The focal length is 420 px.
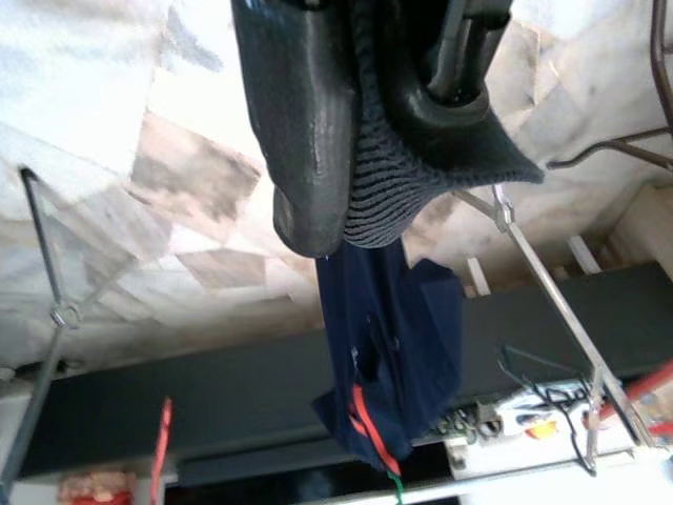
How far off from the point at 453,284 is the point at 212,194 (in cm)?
76.7

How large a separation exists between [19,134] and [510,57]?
3.656ft

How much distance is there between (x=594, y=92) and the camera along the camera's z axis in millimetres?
1043

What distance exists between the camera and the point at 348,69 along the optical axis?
0.08 meters

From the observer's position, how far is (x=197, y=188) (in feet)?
3.72

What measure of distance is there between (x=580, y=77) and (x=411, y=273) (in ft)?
2.38

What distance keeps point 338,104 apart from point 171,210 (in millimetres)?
1210

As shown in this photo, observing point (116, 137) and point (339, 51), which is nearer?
point (339, 51)

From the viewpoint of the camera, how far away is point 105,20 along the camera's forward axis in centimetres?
75.5

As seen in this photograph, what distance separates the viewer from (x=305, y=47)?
7.5cm

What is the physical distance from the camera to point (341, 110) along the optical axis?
85 millimetres

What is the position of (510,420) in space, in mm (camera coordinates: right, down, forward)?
(578, 539, 1382)

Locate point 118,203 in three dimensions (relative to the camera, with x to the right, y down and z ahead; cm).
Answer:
(-60.1, -15.2, 113.4)

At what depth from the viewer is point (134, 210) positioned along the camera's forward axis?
1.17 metres

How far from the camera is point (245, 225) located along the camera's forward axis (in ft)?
4.24

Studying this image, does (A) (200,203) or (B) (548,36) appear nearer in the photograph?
(B) (548,36)

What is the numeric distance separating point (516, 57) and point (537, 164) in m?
0.41

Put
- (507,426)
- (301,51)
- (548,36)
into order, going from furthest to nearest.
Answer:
(507,426)
(548,36)
(301,51)

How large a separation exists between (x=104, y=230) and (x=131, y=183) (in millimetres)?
233

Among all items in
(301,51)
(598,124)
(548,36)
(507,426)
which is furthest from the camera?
(507,426)

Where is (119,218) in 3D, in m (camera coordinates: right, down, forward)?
(-0.625, -0.117, 1.187)

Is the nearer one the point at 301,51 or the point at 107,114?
the point at 301,51

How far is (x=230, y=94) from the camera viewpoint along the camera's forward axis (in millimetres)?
908
